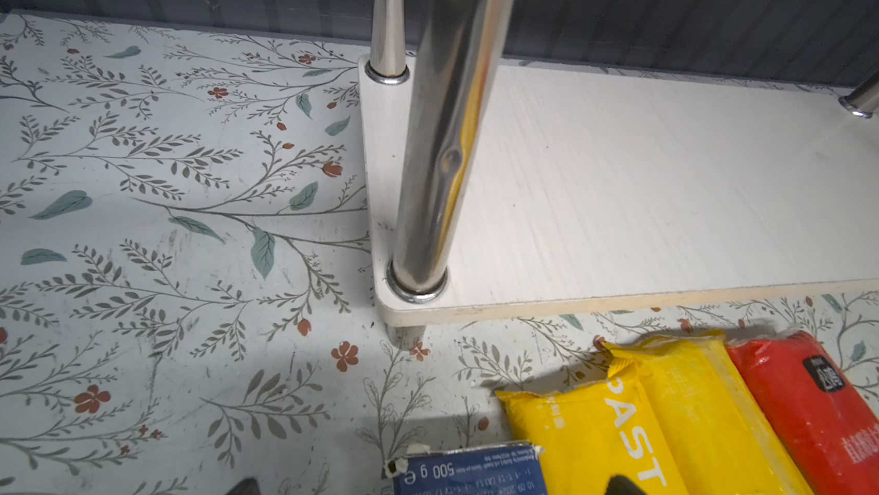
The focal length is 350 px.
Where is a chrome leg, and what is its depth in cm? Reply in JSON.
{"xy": [464, 31], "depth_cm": 7.5}
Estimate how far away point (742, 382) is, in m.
0.213
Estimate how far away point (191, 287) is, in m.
0.215
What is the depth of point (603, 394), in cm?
19.5
